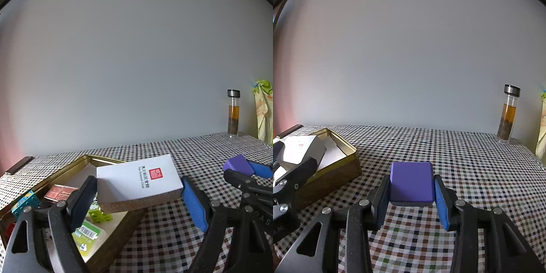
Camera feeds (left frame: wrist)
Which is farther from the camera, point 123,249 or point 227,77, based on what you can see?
point 227,77

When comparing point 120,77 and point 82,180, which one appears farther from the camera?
point 120,77

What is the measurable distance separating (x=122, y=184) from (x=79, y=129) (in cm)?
42.1

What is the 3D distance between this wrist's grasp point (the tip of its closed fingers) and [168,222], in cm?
10.1

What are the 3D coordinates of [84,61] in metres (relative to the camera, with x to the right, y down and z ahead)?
(-0.194, -0.280, 0.388)

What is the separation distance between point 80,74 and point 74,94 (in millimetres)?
79

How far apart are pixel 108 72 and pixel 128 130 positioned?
0.744 ft

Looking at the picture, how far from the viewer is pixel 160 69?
0.417 metres

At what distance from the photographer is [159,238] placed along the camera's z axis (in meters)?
0.131

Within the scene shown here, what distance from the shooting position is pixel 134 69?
41.2cm

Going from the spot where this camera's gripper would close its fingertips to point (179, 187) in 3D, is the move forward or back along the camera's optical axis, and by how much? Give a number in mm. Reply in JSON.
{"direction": "back", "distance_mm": 36}

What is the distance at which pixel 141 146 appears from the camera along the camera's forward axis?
0.457 metres

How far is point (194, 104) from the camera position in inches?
18.15

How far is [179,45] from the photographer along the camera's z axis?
0.388m

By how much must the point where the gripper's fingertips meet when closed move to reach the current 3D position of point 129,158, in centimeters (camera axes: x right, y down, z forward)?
(-2.2, 2.4, 24.8)

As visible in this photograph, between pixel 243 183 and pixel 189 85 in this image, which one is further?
pixel 189 85

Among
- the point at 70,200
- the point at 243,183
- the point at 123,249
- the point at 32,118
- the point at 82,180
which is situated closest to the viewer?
the point at 70,200

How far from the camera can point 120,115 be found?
0.458 meters

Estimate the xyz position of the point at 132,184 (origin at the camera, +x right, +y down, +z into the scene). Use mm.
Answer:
(-4, 40, 102)

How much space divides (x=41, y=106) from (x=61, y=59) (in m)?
0.209

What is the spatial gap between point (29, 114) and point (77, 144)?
0.939ft

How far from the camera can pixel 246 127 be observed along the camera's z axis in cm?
50.4

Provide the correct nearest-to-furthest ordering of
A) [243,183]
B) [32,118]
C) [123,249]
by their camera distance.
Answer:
1. [243,183]
2. [123,249]
3. [32,118]

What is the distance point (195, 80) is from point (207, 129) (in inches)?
8.42

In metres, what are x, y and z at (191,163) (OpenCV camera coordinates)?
(0.144, 0.070, 0.309)

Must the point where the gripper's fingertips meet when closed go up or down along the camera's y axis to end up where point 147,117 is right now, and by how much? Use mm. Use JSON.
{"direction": "up", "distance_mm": 112}

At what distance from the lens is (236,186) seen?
107 millimetres
